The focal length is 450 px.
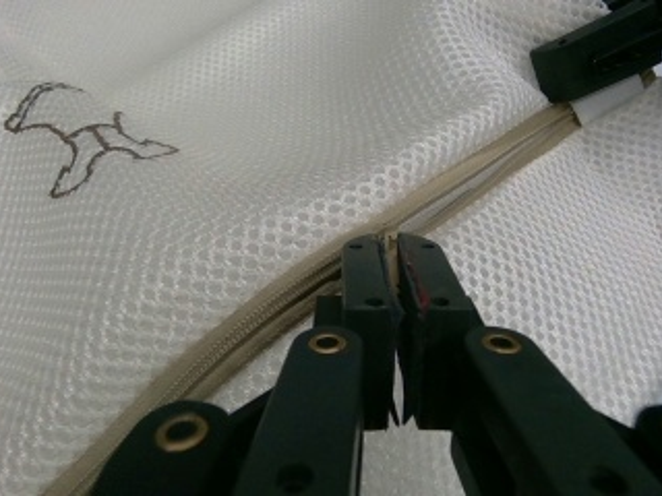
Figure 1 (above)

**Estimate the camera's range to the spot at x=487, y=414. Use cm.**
6.0

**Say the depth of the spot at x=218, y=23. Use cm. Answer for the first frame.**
27.9

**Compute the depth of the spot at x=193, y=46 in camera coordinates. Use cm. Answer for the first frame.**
25.1

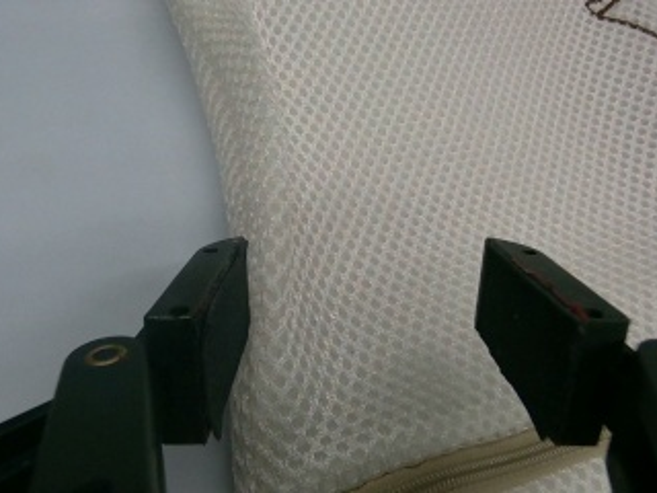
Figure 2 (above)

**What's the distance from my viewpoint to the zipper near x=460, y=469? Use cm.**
9.3

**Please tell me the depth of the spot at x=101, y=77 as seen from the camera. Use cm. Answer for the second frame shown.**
15.3

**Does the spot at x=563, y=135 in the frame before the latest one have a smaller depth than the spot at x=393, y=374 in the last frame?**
no

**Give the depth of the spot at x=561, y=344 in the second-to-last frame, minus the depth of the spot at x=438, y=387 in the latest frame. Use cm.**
4.1

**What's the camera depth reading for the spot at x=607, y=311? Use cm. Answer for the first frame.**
15.9

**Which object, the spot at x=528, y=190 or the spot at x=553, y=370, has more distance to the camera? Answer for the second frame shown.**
spot at x=528, y=190

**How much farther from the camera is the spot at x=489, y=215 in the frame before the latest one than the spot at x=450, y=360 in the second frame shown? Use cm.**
4.3

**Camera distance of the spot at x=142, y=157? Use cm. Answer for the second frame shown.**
14.2

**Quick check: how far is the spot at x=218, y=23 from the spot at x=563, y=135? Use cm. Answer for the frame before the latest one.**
21.4

